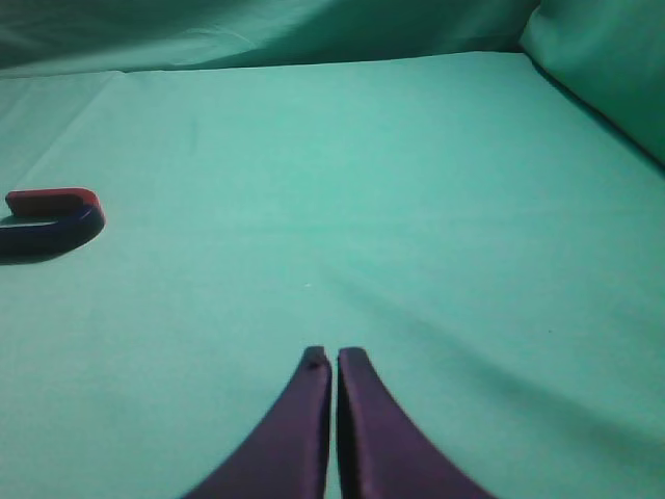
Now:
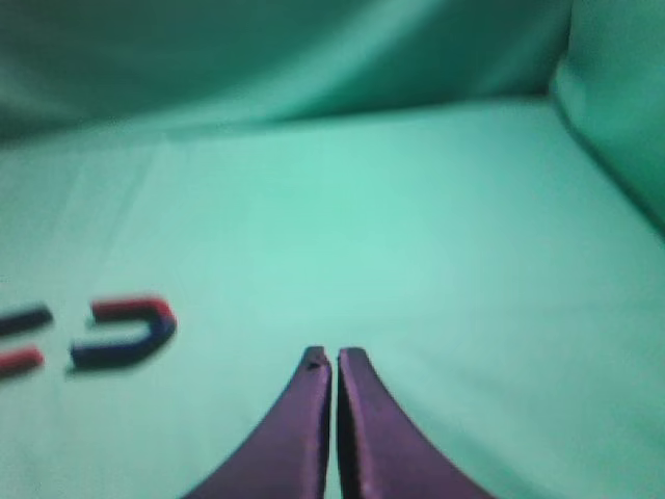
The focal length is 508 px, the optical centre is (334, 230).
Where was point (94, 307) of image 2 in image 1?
[9, 198]
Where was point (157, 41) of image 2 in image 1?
out of view
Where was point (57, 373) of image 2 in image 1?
out of view
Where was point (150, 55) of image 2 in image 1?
out of view
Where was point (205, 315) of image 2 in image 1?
[136, 213]
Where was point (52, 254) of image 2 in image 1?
out of view
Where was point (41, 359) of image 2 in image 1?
out of view
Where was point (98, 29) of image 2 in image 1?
out of view
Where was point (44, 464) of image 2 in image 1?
out of view
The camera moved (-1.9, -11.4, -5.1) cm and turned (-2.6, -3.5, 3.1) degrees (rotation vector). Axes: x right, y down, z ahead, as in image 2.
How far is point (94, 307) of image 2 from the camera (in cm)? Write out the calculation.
Same point in image 1: (9, 198)
Lens distortion: small
With the camera's turn undone = (9, 198) rotated by (2.6, 3.5, -3.1) degrees = (48, 193)
Shift in y = 193 − 307 = -114 px
Pixels from centre = 193 − 230 = -37 px
Depth = (focal length × move down − pixels from centre × move ahead) ÷ shift = (508 × (-11.4) − (-37) × (-5.1)) ÷ (-114) = (-5791.2 − 188.7) ÷ (-114) = -5979.9 ÷ (-114) = 52.5 cm
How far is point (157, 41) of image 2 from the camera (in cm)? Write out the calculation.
Same point in image 1: out of view, so can't triangulate
Estimated depth ≈ 67.4 cm
